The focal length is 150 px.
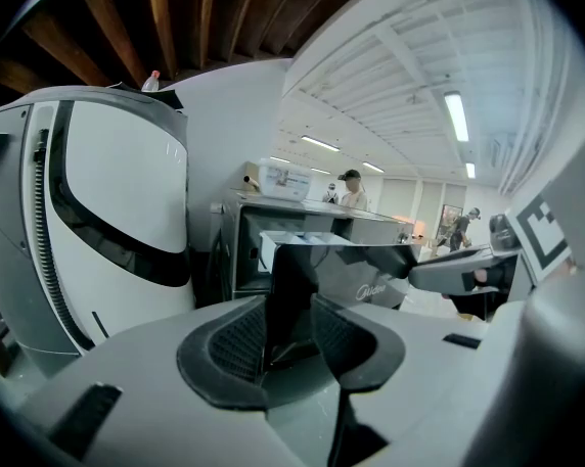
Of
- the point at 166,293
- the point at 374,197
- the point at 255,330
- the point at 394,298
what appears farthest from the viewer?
the point at 374,197

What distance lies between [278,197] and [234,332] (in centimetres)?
36.4

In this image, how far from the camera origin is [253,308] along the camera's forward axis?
0.311ft

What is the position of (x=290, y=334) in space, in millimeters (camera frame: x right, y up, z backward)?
(-1, -88, -122)

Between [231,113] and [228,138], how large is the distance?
25.1 centimetres

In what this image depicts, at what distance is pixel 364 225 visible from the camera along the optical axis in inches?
11.72

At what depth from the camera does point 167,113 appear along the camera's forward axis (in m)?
0.234

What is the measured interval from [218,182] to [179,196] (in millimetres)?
1203

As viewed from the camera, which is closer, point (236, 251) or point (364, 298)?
point (364, 298)

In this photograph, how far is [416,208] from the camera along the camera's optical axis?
14.187 feet

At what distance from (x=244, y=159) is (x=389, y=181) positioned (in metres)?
5.651

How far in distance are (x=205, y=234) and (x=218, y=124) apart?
1104 mm

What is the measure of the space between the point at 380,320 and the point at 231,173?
1.636m

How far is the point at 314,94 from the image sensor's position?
1919 mm

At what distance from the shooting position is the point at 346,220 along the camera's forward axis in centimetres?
27.9

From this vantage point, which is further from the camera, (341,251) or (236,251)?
(236,251)

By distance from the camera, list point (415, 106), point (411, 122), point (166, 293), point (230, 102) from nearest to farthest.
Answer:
point (166, 293) → point (230, 102) → point (415, 106) → point (411, 122)

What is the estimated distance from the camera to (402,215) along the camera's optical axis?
472.6cm

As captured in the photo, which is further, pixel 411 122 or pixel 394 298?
pixel 411 122

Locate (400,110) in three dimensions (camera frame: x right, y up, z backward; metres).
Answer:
(1.753, 1.943, -1.742)

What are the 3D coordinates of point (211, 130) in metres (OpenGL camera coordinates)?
(-0.754, 0.944, -1.148)

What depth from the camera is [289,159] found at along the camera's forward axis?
5.077m

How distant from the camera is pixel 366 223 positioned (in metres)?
0.299
